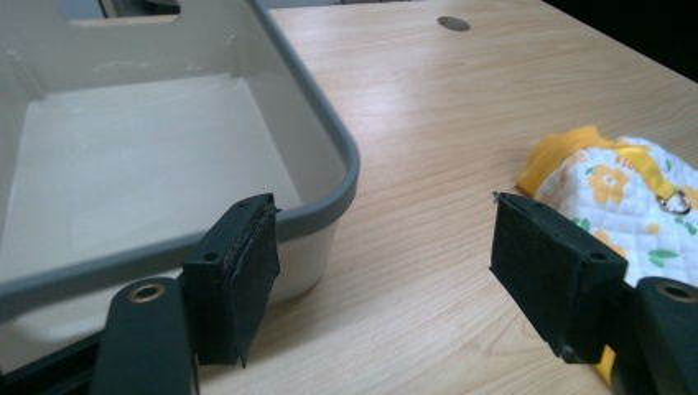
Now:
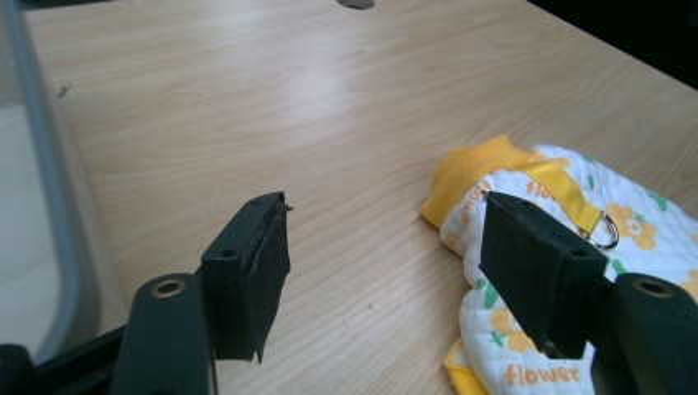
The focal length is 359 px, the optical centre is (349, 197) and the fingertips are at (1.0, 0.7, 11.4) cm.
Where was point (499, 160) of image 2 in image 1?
[592, 140]
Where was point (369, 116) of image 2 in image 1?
[470, 111]
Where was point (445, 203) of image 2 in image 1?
[542, 171]
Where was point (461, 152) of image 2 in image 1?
[556, 136]
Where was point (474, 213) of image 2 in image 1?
[571, 173]
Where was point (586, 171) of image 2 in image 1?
[665, 157]
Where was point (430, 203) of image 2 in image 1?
[527, 173]
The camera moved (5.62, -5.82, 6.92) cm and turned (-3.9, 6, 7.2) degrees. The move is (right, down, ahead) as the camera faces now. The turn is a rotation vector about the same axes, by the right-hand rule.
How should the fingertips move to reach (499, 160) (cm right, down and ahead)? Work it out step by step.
Same point in image 1: (592, 140)
Lens distortion: small
With the camera's turn undone = (592, 140) rotated by (3.9, -6, -7.2) degrees = (534, 92)
Shift in y = 92 - 160 = -68 px
Pixels from centre = 92 - 197 = -105 px
Depth = (focal length * move down - pixels from centre * move ahead) / shift = (359 * (-5.82) - (-105) * 6.92) / (-68) = (-2089.38 - (-726.6)) / (-68) = -1362.78 / (-68) = 20.0 cm
Right of the camera = (x - centre x) * depth / focal length = (499 - 349) * 20.0 / 359 = 8.4 cm
Down from the camera = (y - centre y) * depth / focal length = (160 - 197) * 20.0 / 359 = -2.1 cm
Offset = (right, down, depth) - fingertips = (8.4, -2.1, 20.0) - (1.0, 0.7, 11.4) = (7.4, -2.8, 8.6) cm
Between the fingers? no
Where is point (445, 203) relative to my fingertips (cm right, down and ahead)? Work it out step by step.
Same point in image 1: (542, 171)
Lens distortion: small
With the camera's turn undone = (542, 171) rotated by (3.9, -6, -7.2) degrees = (492, 127)
Shift in y = 127 - 203 = -76 px
Pixels from centre = 127 - 197 = -70 px
Depth = (focal length * move down - pixels from centre * move ahead) / shift = (359 * (-5.82) - (-70) * 6.92) / (-76) = (-2089.38 - (-484.4)) / (-76) = -1604.98 / (-76) = 21.1 cm
Right of the camera = (x - centre x) * depth / focal length = (445 - 349) * 21.1 / 359 = 5.6 cm
Down from the camera = (y - centre y) * depth / focal length = (203 - 197) * 21.1 / 359 = 0.4 cm
Offset = (right, down, depth) - fingertips = (5.6, 0.4, 21.1) - (1.0, 0.7, 11.4) = (4.6, -0.3, 9.7) cm
Between the fingers? no
